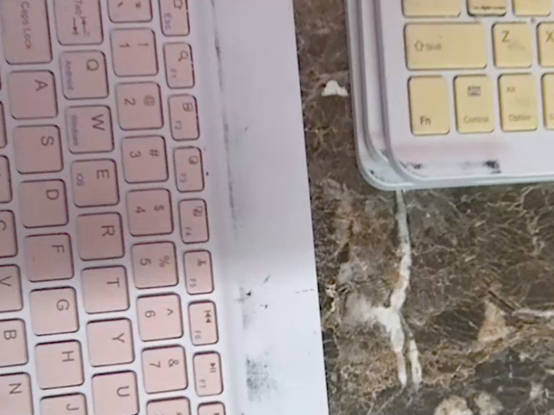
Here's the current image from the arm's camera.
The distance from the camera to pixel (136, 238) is 0.21 m.
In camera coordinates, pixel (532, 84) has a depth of 0.21 m.
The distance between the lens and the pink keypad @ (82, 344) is 0.20 m.
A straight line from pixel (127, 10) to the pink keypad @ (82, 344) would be 0.11 m long.
